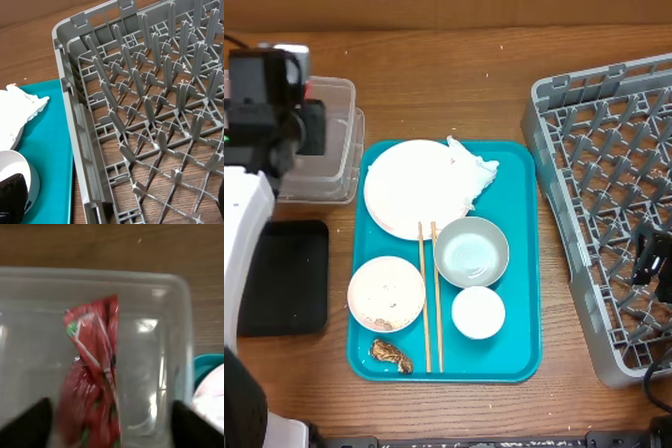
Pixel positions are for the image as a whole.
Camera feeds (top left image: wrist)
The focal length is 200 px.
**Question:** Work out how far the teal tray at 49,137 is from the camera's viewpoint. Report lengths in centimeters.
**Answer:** 39.7 cm.

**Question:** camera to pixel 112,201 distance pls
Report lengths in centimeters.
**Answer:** 29.7 cm.

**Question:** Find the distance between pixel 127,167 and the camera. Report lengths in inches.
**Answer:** 12.5 in.

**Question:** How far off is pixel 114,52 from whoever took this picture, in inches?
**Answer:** 17.5 in.

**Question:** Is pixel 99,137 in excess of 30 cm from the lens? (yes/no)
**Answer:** Yes.

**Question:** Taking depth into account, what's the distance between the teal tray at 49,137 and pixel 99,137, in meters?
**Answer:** 0.108 m.

